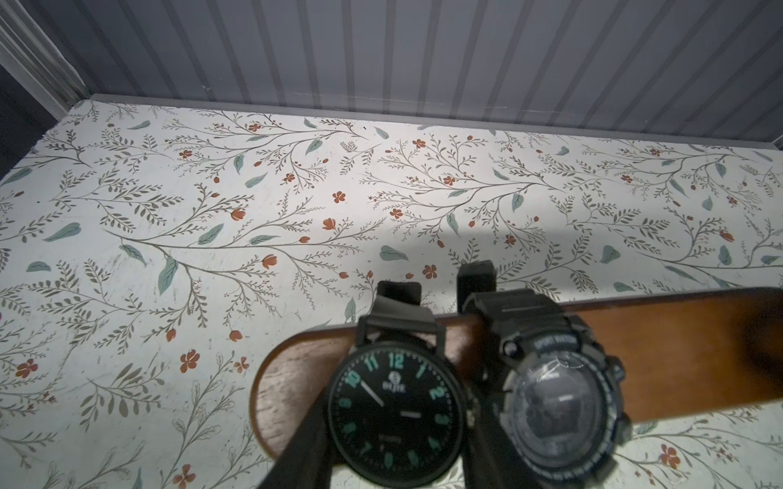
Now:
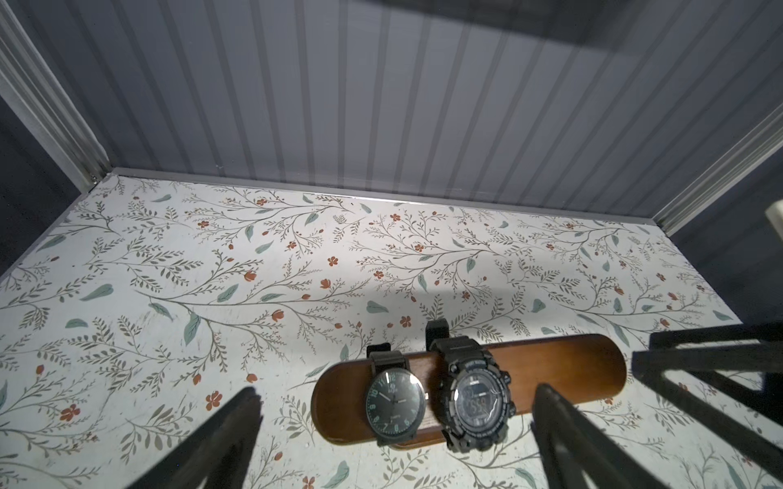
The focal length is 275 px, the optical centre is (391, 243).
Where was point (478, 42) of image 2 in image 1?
out of view
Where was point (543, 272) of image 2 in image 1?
[617, 212]
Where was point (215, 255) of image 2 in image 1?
[198, 189]
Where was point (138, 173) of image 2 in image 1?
[117, 99]
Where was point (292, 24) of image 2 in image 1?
out of view
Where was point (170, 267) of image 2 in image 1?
[146, 204]
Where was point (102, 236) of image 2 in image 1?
[71, 168]
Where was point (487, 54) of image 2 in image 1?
out of view
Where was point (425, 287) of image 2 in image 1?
[456, 229]
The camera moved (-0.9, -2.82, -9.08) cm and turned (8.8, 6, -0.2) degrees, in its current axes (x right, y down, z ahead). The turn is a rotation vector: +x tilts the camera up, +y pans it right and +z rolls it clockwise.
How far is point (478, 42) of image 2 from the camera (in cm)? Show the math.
In image 1: out of view, so can't triangulate
Depth ~ 38.4 cm
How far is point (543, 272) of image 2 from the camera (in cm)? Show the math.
In image 1: (617, 212)
Lens distortion: small
With the camera's turn undone = (617, 212) rotated by (-8.8, -6, 0.2) degrees = (572, 256)
Disparity in x = 572 - 543 = 29 px
Pixels from centre = 572 - 391 = 181 px
Depth = (focal length * move right - pixels from centre * move ahead) / disparity = (275 * (-0.9) - 181 * (-9.08)) / 29 = (-247.5 - (-1643.48)) / 29 = 1395.98 / 29 = 48.1 cm
